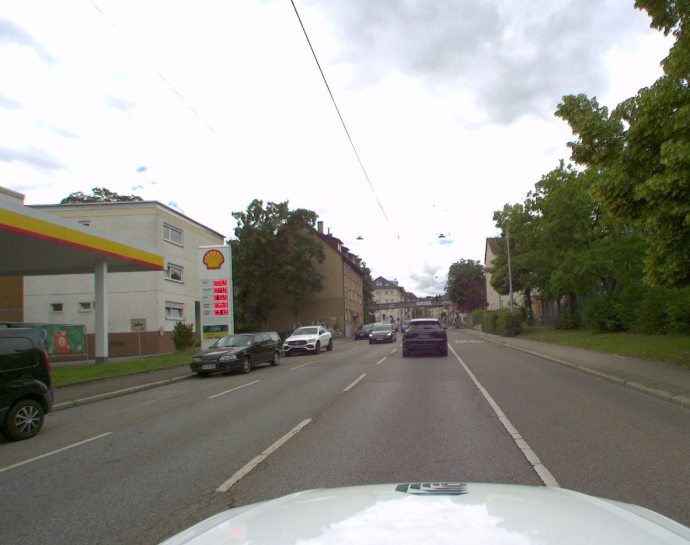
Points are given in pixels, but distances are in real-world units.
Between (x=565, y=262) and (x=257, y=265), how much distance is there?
34800 mm

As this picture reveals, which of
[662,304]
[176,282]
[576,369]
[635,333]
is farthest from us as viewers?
[176,282]

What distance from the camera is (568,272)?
23.0 metres

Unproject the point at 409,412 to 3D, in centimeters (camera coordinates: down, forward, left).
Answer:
(233, 710, -110)

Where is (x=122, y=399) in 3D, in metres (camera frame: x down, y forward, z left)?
(3.22, 11.95, 5.48)

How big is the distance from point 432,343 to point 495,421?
11.3 m

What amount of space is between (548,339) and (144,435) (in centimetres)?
2095

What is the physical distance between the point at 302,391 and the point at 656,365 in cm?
902

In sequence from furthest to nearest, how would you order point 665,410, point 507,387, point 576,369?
point 576,369, point 507,387, point 665,410

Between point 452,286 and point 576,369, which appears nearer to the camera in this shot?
point 576,369

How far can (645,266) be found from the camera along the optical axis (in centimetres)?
1184

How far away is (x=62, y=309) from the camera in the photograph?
32.4 meters

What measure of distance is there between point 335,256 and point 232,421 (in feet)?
154

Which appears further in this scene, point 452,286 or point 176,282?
point 452,286

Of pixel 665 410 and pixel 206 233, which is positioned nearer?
pixel 665 410

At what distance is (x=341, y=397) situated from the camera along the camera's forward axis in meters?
8.97

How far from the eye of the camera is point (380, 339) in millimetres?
33238

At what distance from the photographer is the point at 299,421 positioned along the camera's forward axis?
22.6 feet

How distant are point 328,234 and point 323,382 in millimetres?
54274

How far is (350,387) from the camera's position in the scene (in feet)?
33.9

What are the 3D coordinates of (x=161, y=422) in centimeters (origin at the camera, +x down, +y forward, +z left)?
(262, 811, 313)

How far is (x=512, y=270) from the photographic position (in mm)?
39755

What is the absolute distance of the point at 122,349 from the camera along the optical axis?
103 ft
